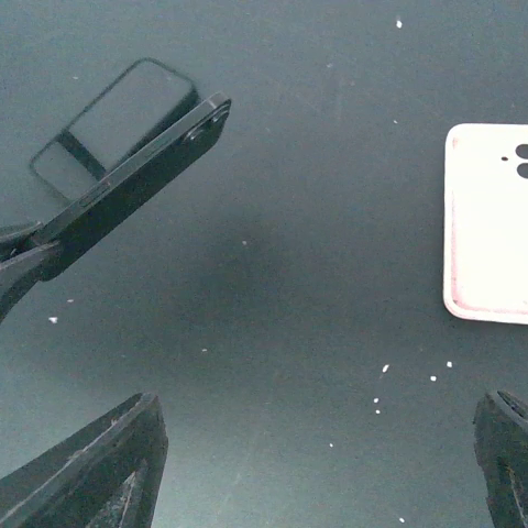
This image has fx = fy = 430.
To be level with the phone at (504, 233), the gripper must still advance 8 inches.
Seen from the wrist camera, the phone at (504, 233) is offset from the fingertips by 5 inches right.
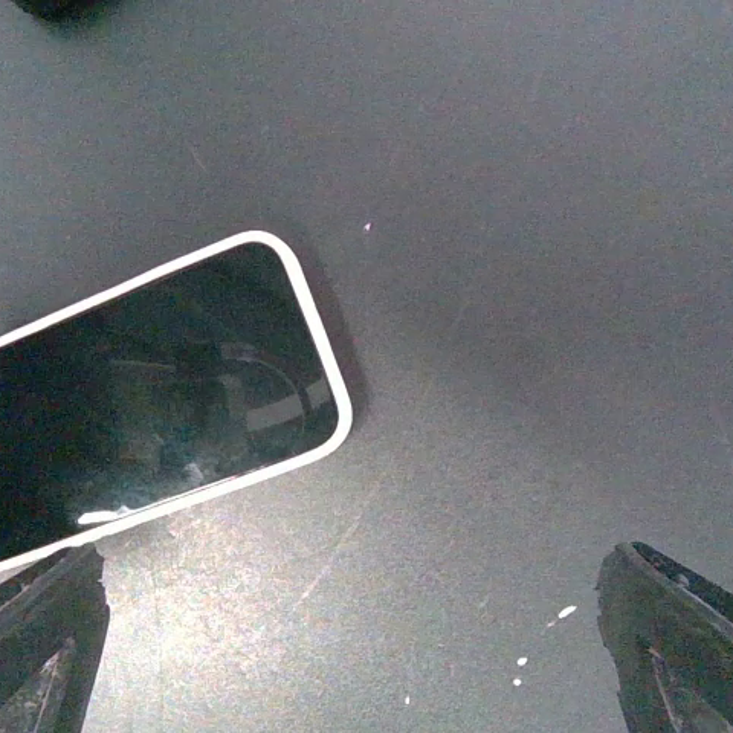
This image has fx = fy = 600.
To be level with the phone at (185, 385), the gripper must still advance 4 inches.
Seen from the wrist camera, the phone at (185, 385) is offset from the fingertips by 2 inches left.
